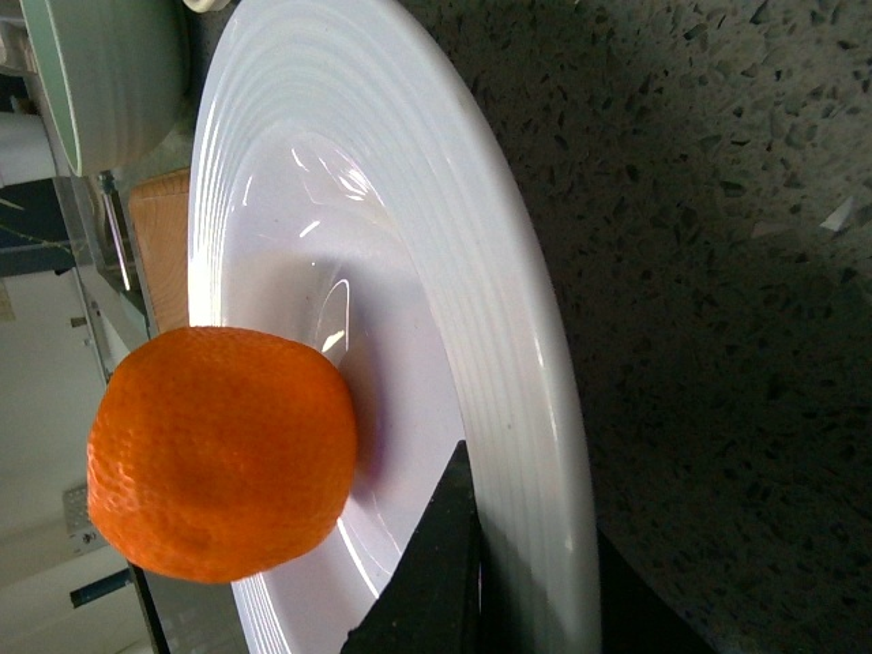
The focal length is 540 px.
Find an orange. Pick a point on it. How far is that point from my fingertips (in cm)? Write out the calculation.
Where the fingertips would meet: at (479, 455), depth ≈ 10.0 cm
Orange: at (218, 448), depth ≈ 13.1 cm
Forward = object depth - fingertip depth = 13.1 - 10.0 = 3.1 cm
Right of the fingertips ≈ -6.1 cm
Down from the fingertips ≈ 0.5 cm
Straight-line distance = √(forward² + right² + down²) = √(3.1² + (-6.1)² + 0.5²) = 6.9 cm
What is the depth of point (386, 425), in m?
0.153
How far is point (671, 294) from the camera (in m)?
0.091
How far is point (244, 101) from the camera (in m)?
0.141
